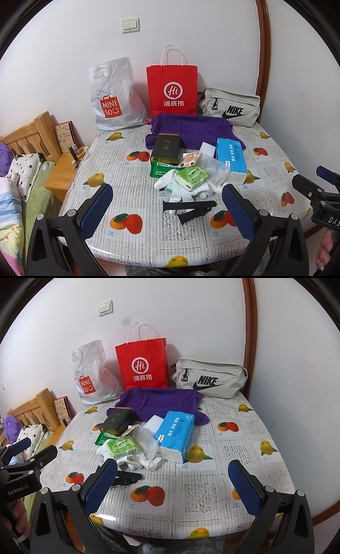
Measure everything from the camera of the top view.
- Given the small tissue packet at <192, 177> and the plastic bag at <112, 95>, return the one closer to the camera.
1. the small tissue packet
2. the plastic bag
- 1
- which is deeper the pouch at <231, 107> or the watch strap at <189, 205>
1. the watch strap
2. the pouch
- 2
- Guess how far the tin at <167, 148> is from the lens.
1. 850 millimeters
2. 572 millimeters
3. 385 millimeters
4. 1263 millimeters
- 3
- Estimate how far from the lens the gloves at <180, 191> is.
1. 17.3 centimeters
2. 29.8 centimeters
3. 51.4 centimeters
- 2
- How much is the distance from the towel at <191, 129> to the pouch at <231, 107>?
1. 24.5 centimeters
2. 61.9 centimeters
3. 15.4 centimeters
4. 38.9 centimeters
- 1
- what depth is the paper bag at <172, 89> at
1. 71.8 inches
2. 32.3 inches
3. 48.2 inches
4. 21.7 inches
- 4
